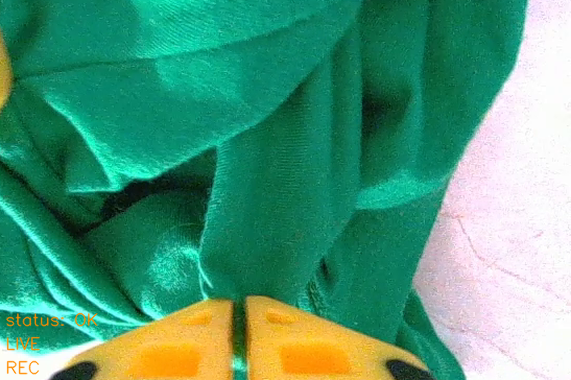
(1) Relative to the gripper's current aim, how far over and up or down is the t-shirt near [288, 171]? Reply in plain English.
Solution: The alignment correction needed for the t-shirt near [288, 171] in the gripper's own frame is 1.2 cm to the right and 2.8 cm up.
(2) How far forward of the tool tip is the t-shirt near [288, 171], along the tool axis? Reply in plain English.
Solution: Only counting the approach direction, the t-shirt near [288, 171] is forward of the fingertip plane by 1.8 cm.
